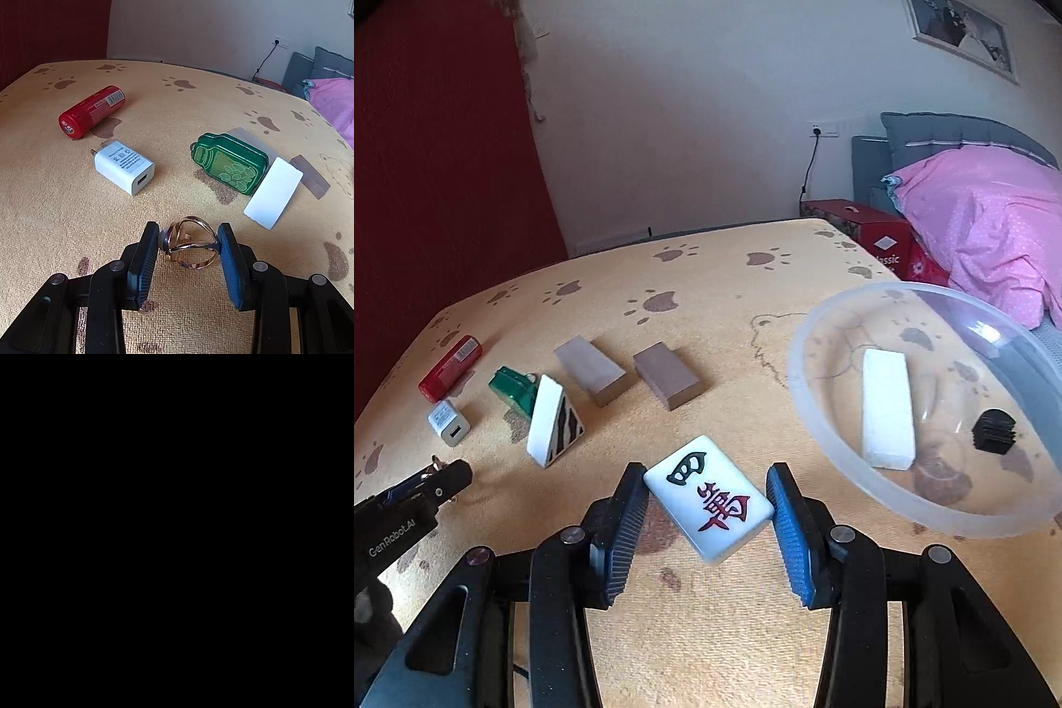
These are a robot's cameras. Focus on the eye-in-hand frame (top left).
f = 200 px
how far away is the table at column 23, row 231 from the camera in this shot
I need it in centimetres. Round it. About 11 centimetres.
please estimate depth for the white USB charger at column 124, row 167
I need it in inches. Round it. It's about 6 inches away.
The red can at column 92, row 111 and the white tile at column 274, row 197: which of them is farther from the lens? The red can lies farther out.
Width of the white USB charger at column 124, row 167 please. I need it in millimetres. Around 32 millimetres, I'd say.
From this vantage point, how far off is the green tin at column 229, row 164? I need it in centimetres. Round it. It's 17 centimetres away.
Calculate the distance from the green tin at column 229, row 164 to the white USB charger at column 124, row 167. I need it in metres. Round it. Roughly 0.09 metres in a straight line.
